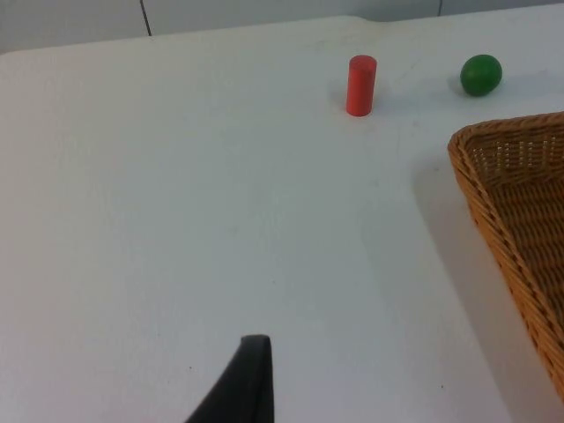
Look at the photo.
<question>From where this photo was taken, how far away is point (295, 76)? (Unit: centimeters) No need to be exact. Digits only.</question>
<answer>68</answer>
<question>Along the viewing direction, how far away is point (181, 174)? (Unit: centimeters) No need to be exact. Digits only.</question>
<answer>58</answer>
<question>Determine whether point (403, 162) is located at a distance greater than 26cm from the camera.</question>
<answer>Yep.</answer>
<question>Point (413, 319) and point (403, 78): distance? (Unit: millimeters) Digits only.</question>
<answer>338</answer>
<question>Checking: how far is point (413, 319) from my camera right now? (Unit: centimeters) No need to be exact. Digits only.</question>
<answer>45</answer>
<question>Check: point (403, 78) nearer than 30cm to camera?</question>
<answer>Nope.</answer>
